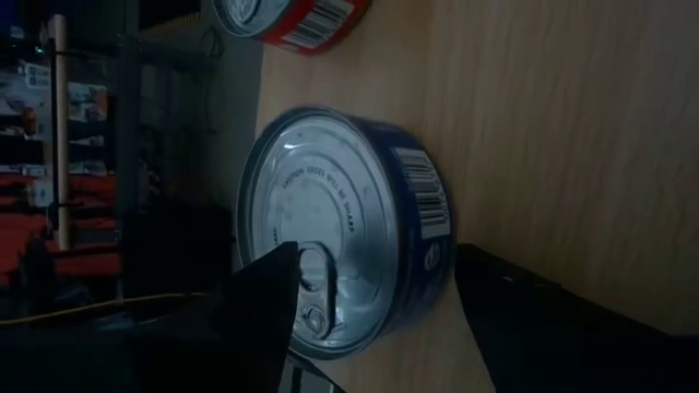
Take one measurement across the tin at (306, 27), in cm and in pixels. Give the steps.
Real size ≈ 5.7 cm
Opposite edges: (224, 27), (352, 27)
Size in pixels = 352 - 224 = 128 px
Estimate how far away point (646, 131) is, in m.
0.085
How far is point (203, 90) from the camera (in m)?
2.065
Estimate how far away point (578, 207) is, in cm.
9.5
